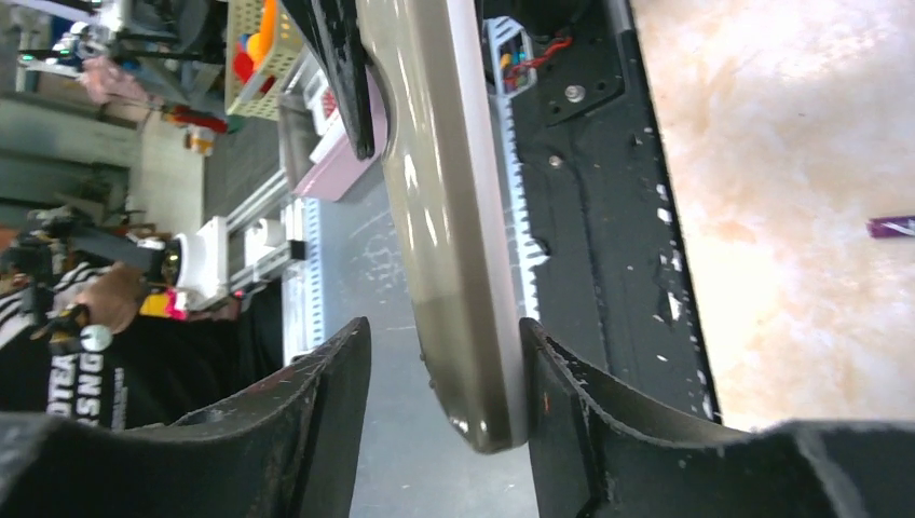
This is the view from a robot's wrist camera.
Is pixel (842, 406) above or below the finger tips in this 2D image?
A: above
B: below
B
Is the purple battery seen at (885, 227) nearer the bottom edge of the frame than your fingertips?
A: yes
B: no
B
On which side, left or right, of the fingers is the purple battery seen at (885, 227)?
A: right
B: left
A
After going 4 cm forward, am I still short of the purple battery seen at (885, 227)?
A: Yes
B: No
A
